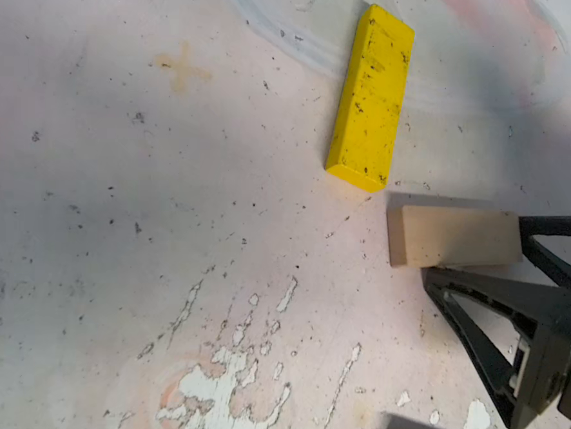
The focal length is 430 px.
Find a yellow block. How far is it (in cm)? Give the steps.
Position in the image: (367, 119)
Opposite edges: (353, 184), (392, 15)
Apparent size = √((392 - 353)² + (184 - 15)²) = 173 px
Physical size ≈ 9.3 cm
Depth = focal length · physical size / apparent size = 430 · 9.3 / 173 = 23.1 cm
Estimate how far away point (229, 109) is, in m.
0.20
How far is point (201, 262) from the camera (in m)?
0.18
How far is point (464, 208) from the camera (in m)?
0.26
